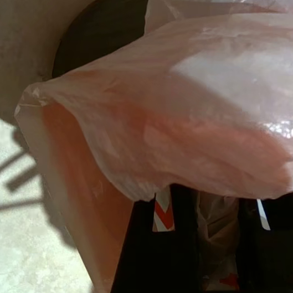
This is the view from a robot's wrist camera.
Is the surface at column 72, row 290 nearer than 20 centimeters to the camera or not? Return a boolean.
False
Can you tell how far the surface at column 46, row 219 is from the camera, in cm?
Around 41 centimeters.
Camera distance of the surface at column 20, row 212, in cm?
I'd estimate 39 centimeters.
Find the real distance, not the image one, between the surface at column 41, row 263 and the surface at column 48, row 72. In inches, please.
Estimated: 8 inches.
